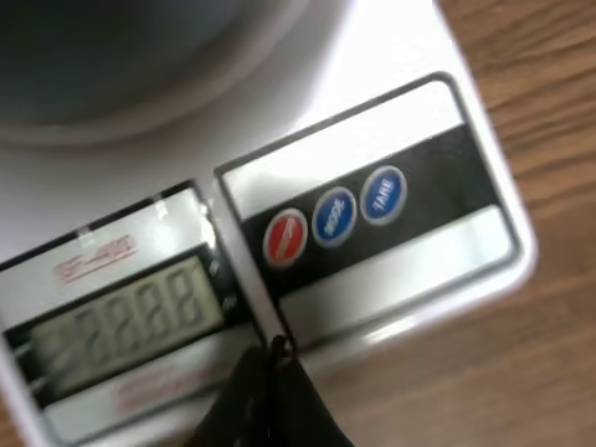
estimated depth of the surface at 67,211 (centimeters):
10.6
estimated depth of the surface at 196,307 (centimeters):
10.8
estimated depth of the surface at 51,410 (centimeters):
10.8
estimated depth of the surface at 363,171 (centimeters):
10.9
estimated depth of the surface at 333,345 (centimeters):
11.1
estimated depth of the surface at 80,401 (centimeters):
10.8
